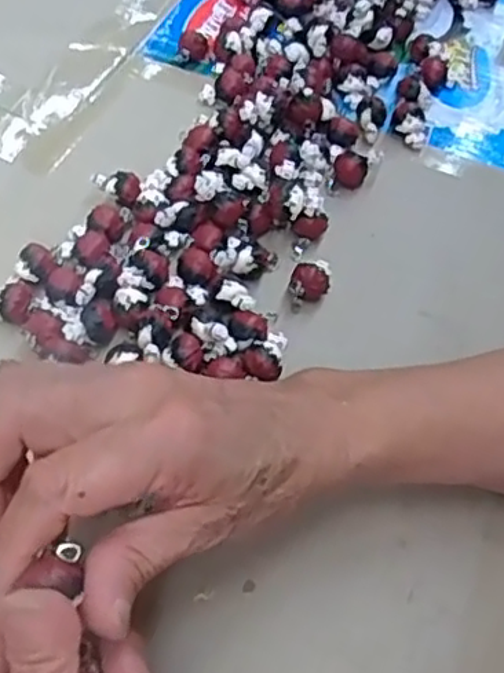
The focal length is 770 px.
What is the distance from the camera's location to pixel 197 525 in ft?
0.843

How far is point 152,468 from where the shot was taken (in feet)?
0.790

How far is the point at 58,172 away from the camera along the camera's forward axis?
1.469 ft

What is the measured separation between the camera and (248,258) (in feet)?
1.319

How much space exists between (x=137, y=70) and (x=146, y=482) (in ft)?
1.114

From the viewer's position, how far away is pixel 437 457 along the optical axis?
318mm

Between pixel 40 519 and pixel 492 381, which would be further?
pixel 492 381

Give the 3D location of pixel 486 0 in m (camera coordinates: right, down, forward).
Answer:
(0.169, -0.243, 0.568)

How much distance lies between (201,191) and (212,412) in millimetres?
187

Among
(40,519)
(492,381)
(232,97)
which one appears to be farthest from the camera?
(232,97)

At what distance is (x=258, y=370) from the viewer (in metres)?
0.367

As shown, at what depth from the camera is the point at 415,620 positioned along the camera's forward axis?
33.0 cm

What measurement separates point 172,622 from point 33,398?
12.5cm

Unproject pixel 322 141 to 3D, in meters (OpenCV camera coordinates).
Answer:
(0.042, -0.117, 0.466)

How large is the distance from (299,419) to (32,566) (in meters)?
0.109

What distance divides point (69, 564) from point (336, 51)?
374mm

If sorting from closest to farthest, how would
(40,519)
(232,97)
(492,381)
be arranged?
(40,519) → (492,381) → (232,97)

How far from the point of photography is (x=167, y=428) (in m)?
0.245

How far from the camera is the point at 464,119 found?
0.504m

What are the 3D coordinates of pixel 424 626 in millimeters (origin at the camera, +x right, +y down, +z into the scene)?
(73, 123, 329)
